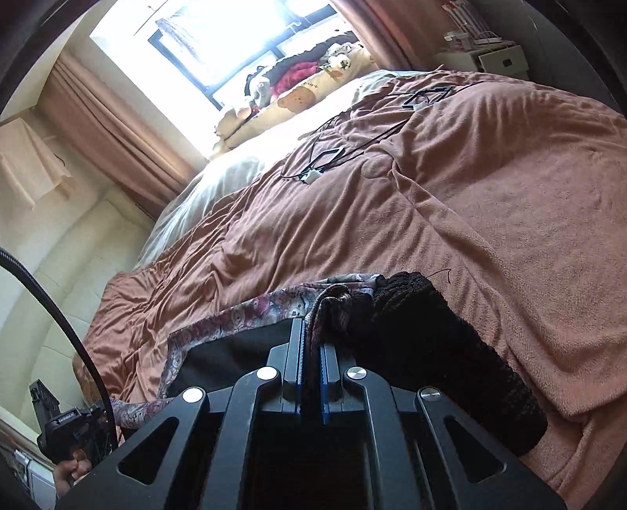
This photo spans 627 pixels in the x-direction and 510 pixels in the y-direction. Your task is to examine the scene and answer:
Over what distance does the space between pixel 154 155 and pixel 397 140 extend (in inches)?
56.54

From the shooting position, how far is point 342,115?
60.4 centimetres

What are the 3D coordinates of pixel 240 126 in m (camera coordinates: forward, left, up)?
(1.238, 0.407, 0.813)

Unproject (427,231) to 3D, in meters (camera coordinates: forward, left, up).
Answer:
(0.245, -0.131, 0.036)

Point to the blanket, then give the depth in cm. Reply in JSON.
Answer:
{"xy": [490, 188], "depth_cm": 21.4}

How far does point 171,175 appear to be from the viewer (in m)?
1.27

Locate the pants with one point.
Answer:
(255, 310)

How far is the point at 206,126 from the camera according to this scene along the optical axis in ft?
4.94

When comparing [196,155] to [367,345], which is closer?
[367,345]

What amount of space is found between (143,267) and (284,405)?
113.0 cm

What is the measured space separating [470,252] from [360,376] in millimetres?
187

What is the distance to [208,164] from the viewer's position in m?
1.34

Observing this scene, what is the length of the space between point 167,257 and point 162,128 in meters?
0.92

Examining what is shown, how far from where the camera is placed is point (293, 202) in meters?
0.42

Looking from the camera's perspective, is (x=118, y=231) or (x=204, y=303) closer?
(x=204, y=303)

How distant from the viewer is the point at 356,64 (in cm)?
100.2

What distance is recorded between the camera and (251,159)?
0.90m

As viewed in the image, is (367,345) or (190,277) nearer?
(367,345)

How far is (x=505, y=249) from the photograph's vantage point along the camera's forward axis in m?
0.17
